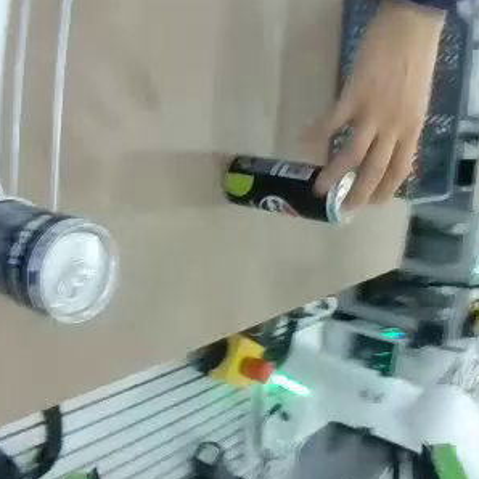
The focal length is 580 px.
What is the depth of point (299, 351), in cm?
111.4
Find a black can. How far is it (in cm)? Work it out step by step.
Position in the image: (261, 184)
Edge pixels: (284, 212), (294, 162)
Size in pixels = √((294 - 284)² + (212 - 162)²) = 51 px
Actual size ≈ 5.2 cm
Depth = focal length × actual size / size in pixels = 580 × 5.2 / 51 = 59.1 cm
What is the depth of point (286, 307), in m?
0.813
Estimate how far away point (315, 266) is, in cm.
85.5
